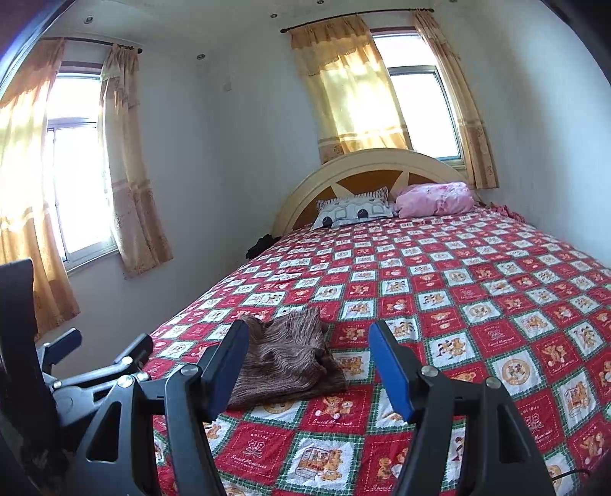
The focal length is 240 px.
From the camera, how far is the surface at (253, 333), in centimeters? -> 47.9 cm
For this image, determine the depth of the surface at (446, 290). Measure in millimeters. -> 519 mm
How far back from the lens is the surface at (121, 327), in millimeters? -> 1081 mm
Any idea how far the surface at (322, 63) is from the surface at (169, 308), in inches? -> 95.3 in
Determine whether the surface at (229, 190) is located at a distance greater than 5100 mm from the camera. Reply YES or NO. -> NO
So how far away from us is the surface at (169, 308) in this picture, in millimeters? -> 1480 mm
